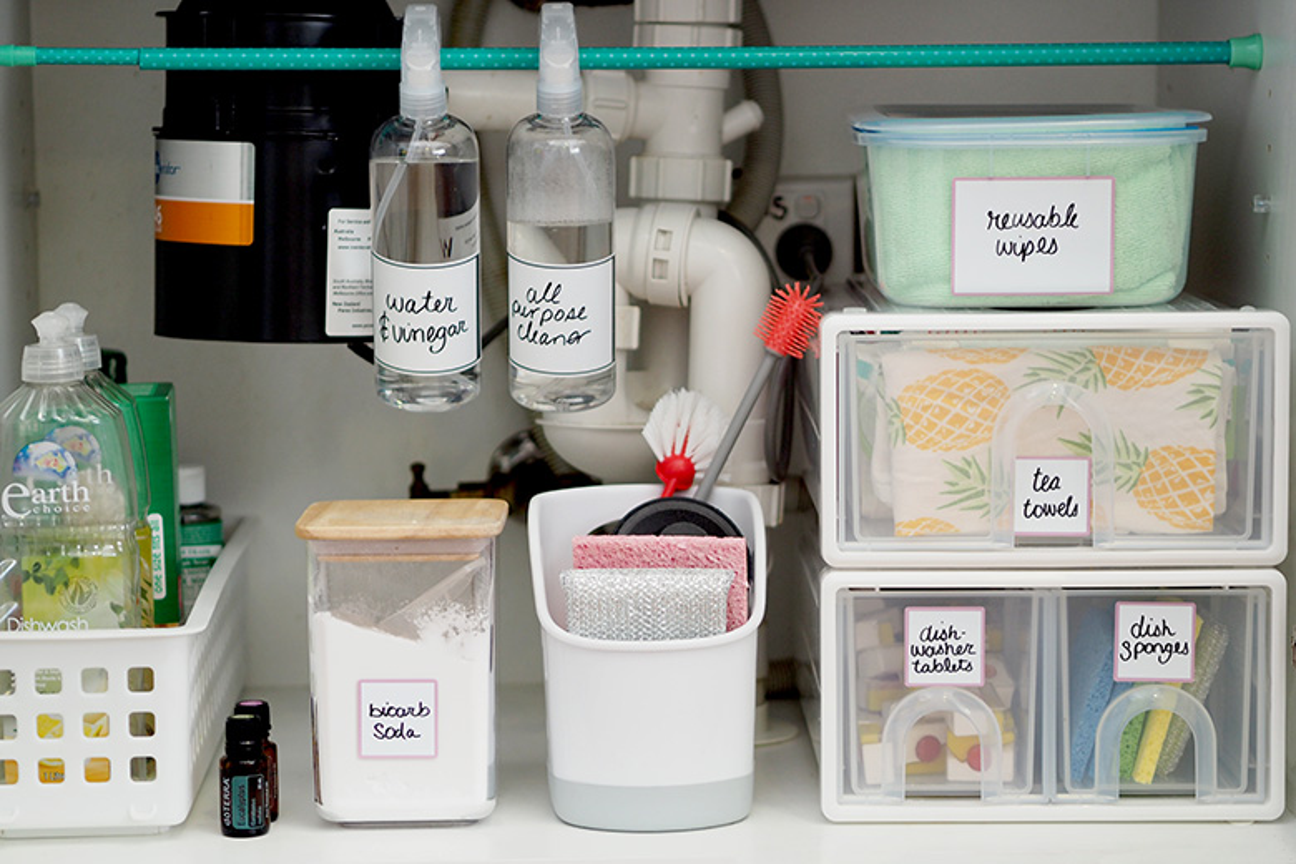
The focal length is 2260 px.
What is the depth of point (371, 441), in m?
1.607
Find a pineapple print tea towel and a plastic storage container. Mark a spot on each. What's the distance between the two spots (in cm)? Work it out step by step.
Pineapple print tea towel: at (1114, 384), depth: about 131.9 cm
Plastic storage container: at (1055, 437), depth: about 132.2 cm
Difference in the image plane: about 4.6 cm
Depth difference = 132.2 - 131.9 = 0.3 cm
Distance = sqrt(difference in the image plane^2 + depth difference^2) = sqrt(4.6^2 + 0.3^2) = 4.6 cm
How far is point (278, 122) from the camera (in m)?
1.363
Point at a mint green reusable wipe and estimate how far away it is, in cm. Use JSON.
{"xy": [931, 203], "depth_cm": 131.9}
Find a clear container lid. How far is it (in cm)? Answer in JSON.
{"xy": [1024, 125], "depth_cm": 131.3}
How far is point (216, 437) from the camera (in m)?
1.604
